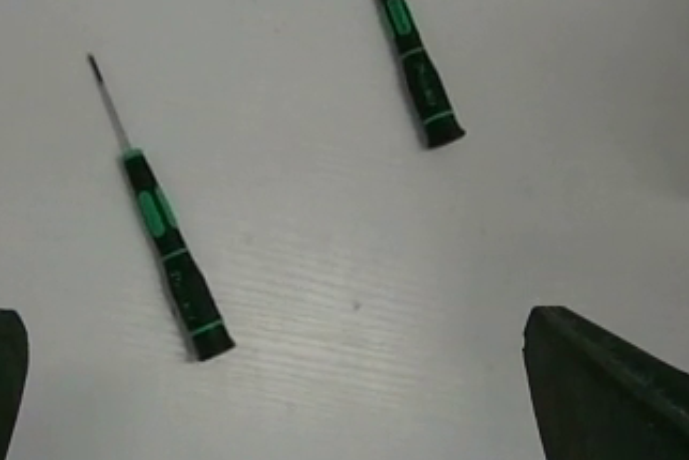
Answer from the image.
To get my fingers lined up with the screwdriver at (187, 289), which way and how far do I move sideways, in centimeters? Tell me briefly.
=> Probably 4.4 cm left.
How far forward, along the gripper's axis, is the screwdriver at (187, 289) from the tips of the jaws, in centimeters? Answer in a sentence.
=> I'd say 12.2 cm.
